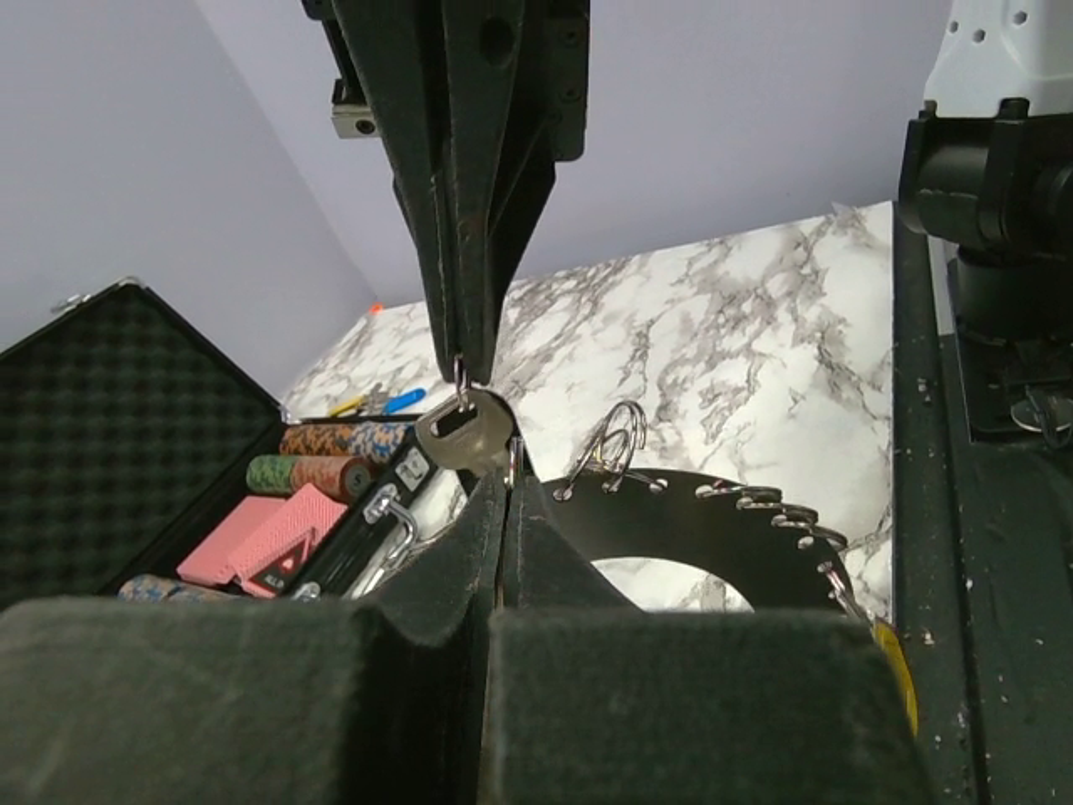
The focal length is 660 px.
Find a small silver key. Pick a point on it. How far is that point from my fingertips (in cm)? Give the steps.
Where the fingertips would meet: pixel (512, 493), depth ≈ 14.9 cm
Small silver key: pixel (460, 440), depth ≈ 18.2 cm
Ahead = object depth - fingertip depth = 18.2 - 14.9 = 3.3 cm
Right of the fingertips ≈ -1.6 cm
Down from the fingertips ≈ -1.1 cm
Total distance = √(ahead² + right² + down²) = √(3.3² + (-1.6)² + (-1.1)²) = 3.8 cm
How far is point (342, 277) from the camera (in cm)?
97.7
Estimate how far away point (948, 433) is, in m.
0.39
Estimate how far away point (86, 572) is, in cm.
54.5
